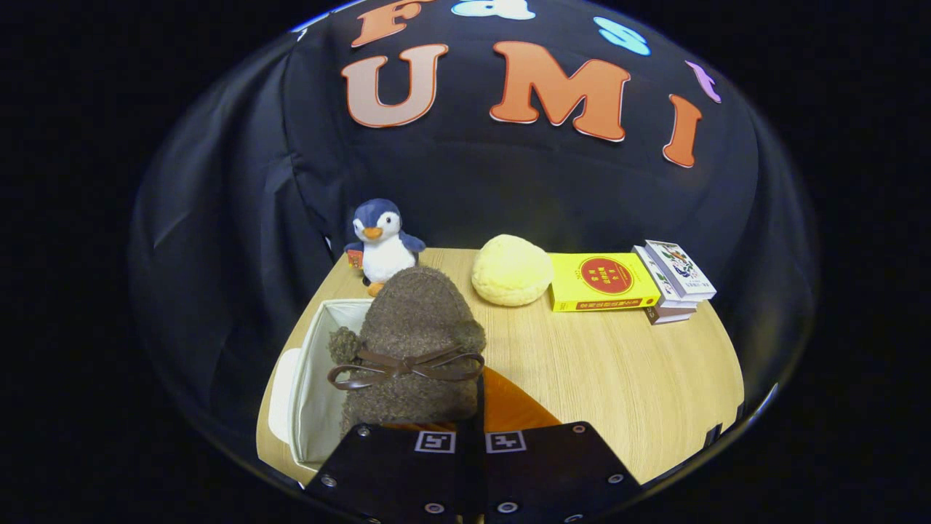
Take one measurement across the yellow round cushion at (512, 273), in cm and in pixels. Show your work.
Actual size ≈ 16.1 cm
Edges: (475, 257), (547, 288)
Apparent size = √((547 - 475)² + (288 - 257)²) = 78 px
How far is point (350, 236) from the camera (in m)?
0.853
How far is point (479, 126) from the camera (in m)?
0.507
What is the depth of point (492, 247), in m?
0.489
